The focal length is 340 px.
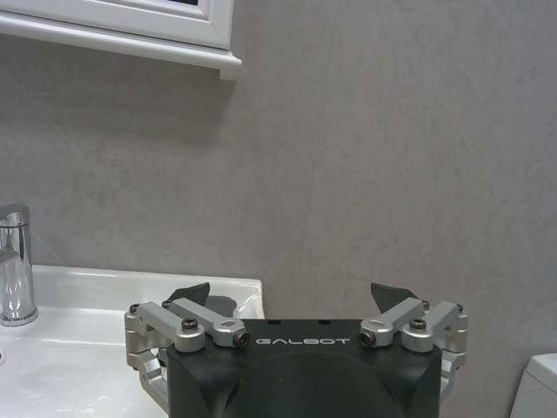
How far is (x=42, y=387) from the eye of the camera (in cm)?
51.6

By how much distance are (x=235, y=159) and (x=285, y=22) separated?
259 millimetres

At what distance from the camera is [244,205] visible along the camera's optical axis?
0.658 meters

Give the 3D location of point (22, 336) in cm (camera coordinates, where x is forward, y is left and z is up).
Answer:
(53.3, 39.7, -19.7)

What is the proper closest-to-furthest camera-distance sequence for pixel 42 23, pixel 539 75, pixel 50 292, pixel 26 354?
pixel 42 23 < pixel 26 354 < pixel 50 292 < pixel 539 75

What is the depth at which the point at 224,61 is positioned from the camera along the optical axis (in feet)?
1.604

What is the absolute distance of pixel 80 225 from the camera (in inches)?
24.32

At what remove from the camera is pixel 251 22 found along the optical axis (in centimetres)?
58.7

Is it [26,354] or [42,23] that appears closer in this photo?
[42,23]

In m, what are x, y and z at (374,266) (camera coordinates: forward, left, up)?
(0.733, -0.217, -0.117)

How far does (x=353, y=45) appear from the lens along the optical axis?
2.058 feet

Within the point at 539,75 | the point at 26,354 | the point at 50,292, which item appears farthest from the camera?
the point at 539,75

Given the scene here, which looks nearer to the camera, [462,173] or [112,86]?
[112,86]

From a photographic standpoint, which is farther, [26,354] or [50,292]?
[50,292]

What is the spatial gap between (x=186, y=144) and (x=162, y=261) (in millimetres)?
229

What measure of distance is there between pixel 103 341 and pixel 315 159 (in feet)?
1.600

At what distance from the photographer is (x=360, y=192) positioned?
693mm

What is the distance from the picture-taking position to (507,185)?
0.747m

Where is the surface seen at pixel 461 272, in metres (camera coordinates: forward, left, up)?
(0.773, -0.430, -0.138)

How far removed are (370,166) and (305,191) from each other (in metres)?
0.142

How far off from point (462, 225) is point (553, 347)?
1.475 ft

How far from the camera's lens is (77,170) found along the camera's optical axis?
0.597 metres

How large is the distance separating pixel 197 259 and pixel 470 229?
0.595 m
